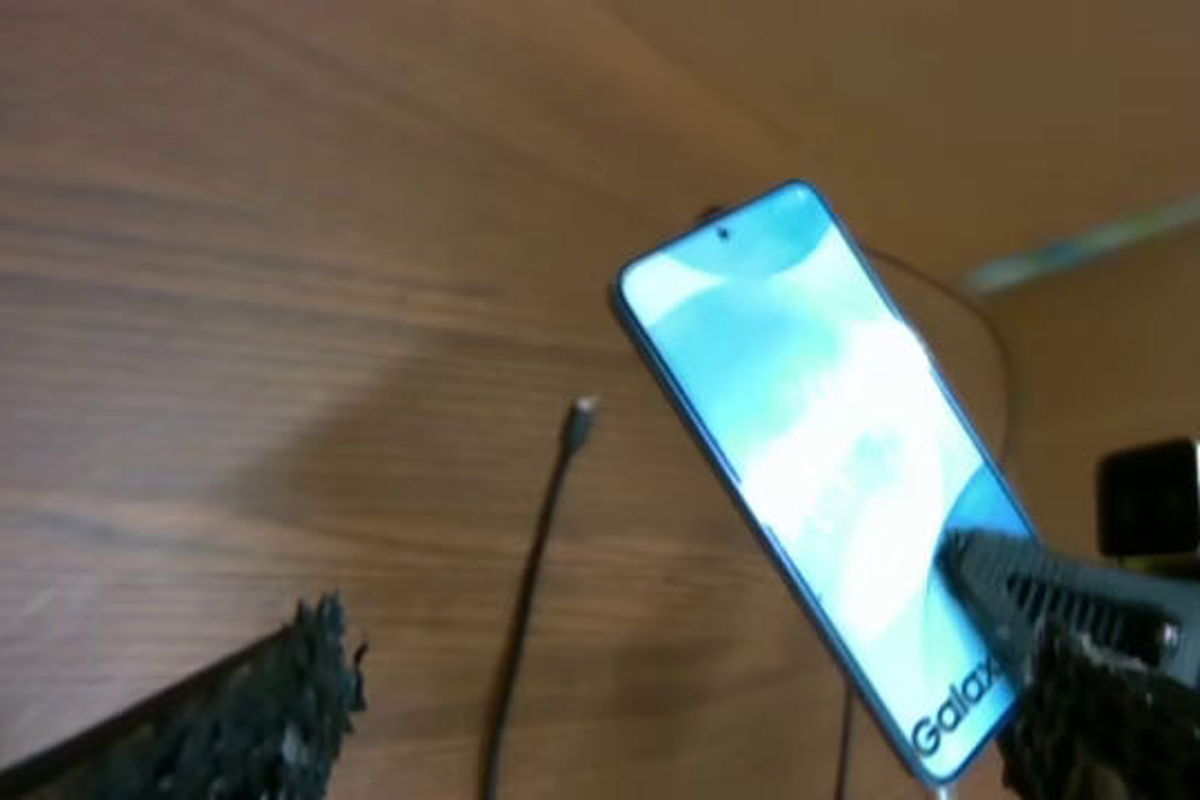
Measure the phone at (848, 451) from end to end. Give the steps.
Actual size: about 15.7 cm
Endpoints: (703, 226), (1011, 705)
Size in pixels = sqrt((1011 - 703)^2 + (705 - 226)^2) = 569 px
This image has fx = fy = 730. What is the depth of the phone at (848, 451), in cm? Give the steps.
Distance = focal length * actual size / size in pixels = 730 * 15.7 / 569 = 20.1 cm
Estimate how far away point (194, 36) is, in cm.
28.8
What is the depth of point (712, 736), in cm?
39.9
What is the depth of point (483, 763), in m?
0.298
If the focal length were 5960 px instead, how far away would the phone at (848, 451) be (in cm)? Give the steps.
Distance = focal length * actual size / size in pixels = 5960 * 15.7 / 569 = 164.4 cm
